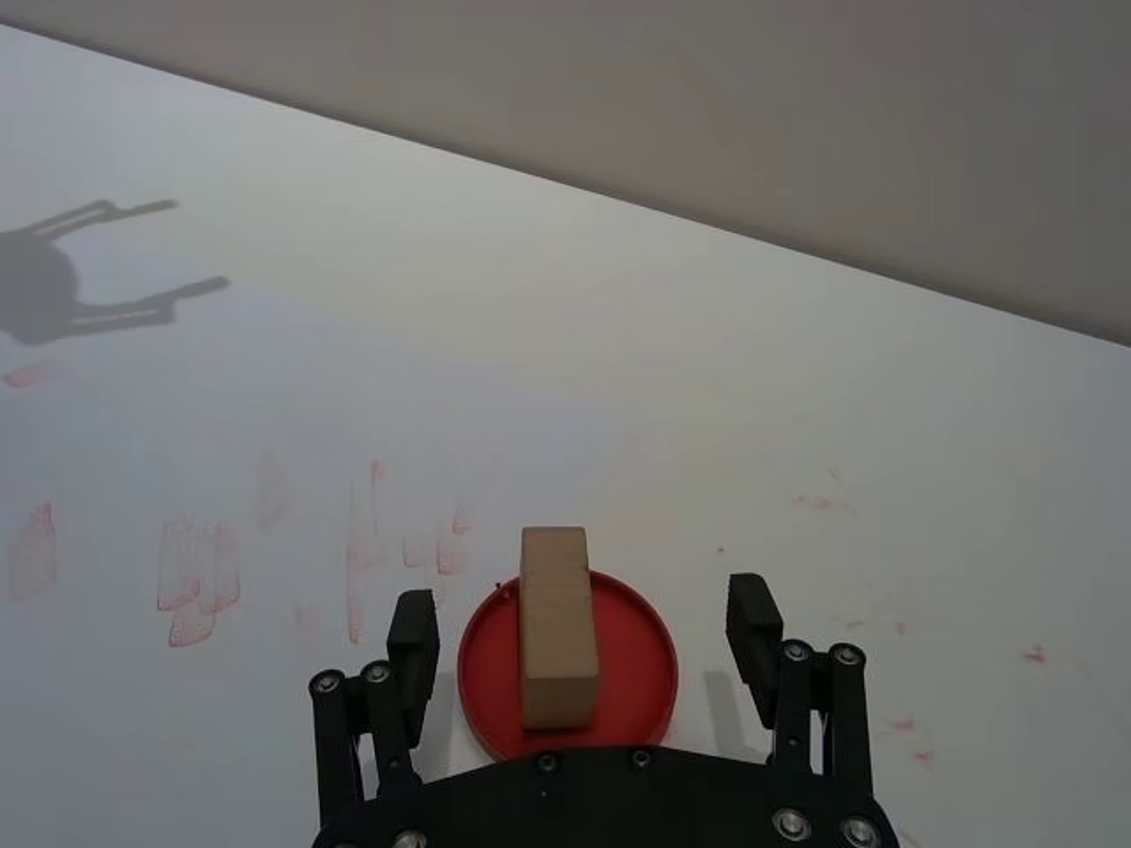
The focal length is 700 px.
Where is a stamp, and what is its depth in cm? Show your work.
Pixel: (557, 622)
Edges: (556, 526), (560, 729)
Size in pixels = √((560 - 556)² + (729 - 526)²) = 203 px
Physical size ≈ 5.4 cm
Distance from the camera = focal length · physical size / size in pixels = 700 · 5.4 / 203 = 18.6 cm
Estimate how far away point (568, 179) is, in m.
0.430
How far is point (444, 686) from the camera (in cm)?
19.9
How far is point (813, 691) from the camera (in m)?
0.149
